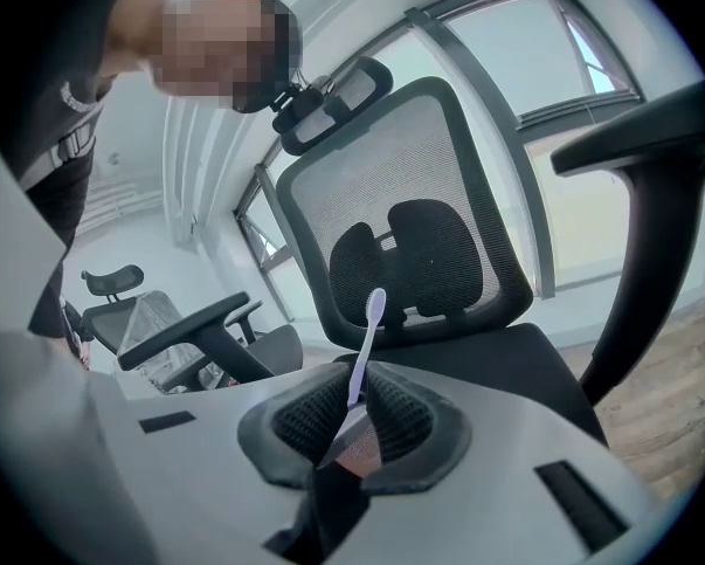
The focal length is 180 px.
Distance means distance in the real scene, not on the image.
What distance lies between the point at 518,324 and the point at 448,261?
213 millimetres

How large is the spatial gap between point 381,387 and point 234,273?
245.5 cm

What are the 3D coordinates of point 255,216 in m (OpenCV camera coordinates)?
(-1.162, -0.771, 1.878)

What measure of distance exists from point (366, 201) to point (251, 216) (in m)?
2.104

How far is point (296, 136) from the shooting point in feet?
1.380

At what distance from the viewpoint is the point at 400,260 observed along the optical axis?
0.338m

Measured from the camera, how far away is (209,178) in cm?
138.2

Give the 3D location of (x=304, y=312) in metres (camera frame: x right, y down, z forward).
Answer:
(-0.579, 0.369, 2.083)

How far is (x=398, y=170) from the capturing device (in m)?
0.311

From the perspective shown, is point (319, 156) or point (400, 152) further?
point (319, 156)

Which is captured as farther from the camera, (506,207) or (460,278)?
(506,207)

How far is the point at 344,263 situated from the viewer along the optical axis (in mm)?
398

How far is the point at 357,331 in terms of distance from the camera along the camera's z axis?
43.5 cm

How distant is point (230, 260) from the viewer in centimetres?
193.3

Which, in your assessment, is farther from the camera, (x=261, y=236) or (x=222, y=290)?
(x=222, y=290)

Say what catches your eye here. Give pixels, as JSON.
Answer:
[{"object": "toothbrush", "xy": [365, 342]}]

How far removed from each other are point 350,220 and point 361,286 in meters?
0.149

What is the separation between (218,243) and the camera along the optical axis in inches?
79.66
